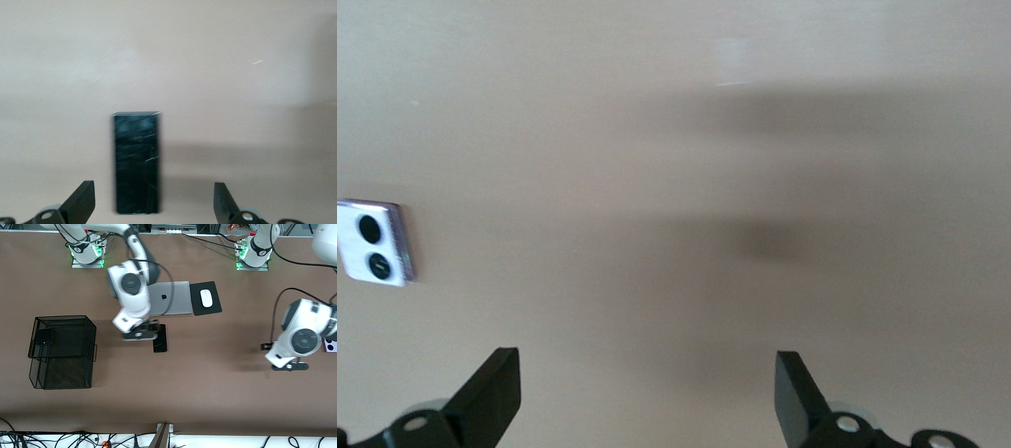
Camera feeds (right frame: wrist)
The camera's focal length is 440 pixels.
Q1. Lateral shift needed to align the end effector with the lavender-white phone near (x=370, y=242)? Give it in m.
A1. left by 0.293 m

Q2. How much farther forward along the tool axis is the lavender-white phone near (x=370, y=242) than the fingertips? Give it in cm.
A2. 26.1 cm

